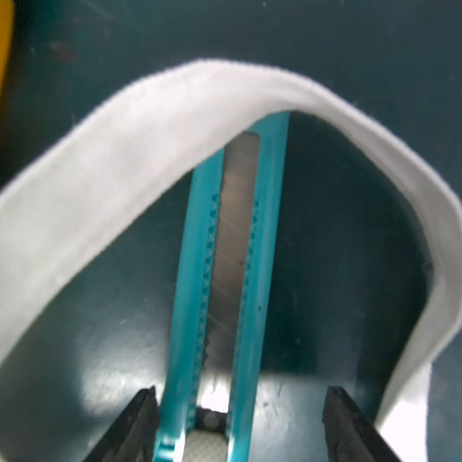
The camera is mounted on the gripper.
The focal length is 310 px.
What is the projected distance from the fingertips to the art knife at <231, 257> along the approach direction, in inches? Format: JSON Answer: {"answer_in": 0.9}
